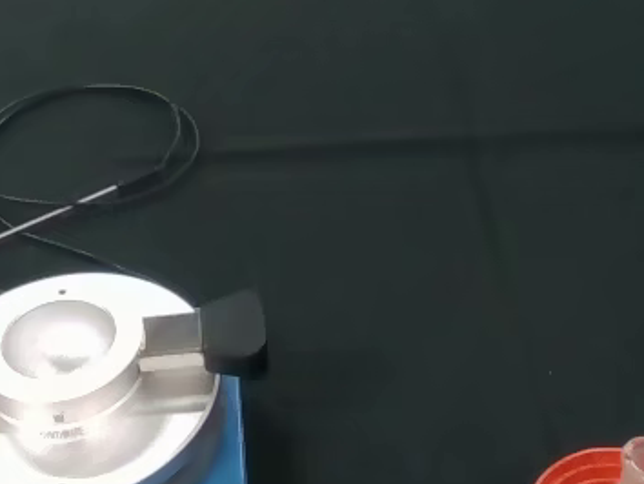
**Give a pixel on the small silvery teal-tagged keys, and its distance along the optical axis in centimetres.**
This photo doesn't show any small silvery teal-tagged keys.

